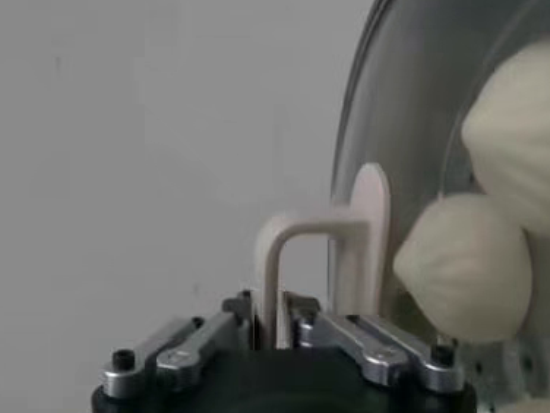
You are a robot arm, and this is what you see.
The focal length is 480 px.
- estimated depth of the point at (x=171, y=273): 490mm
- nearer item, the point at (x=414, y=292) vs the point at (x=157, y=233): The point at (x=414, y=292)
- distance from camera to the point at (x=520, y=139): 178mm
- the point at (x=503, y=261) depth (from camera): 232mm
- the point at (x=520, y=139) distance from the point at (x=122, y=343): 431mm
